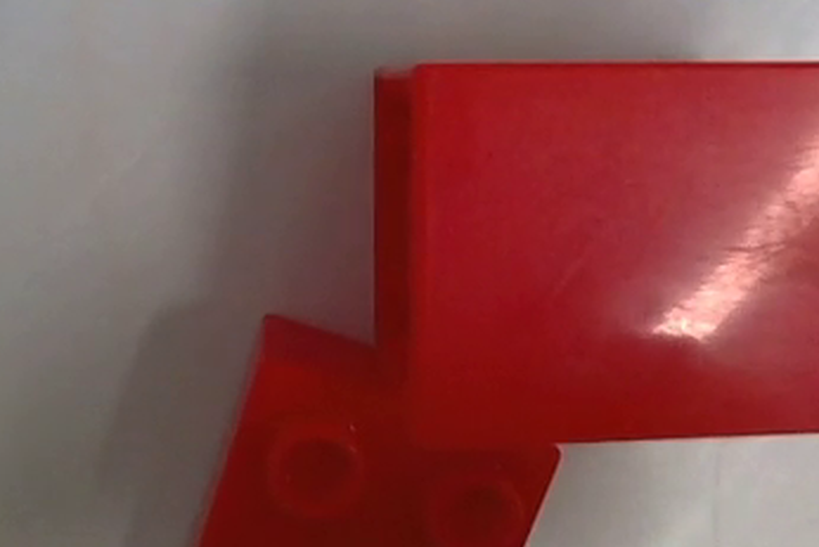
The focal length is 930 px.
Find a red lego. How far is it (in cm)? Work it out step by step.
Position in the image: (621, 245)
Edges: (640, 65), (640, 436)
Size in the image = 436 − 65 = 371 px
Actual size ≈ 3.1 cm
Distance = focal length × actual size / size in the image = 930 × 3.1 / 371 = 7.8 cm
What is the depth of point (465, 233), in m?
0.07
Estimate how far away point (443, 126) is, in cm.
7.3
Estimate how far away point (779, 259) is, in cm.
7.7
